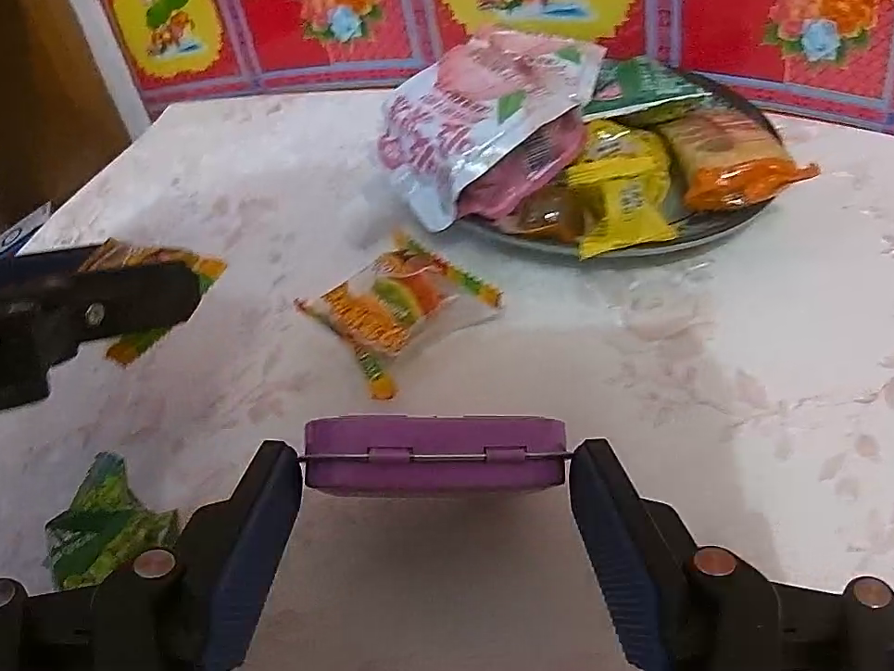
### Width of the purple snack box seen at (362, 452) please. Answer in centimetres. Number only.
1.6

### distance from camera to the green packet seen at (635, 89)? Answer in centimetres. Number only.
23.2

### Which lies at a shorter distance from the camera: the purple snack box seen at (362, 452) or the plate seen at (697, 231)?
purple snack box

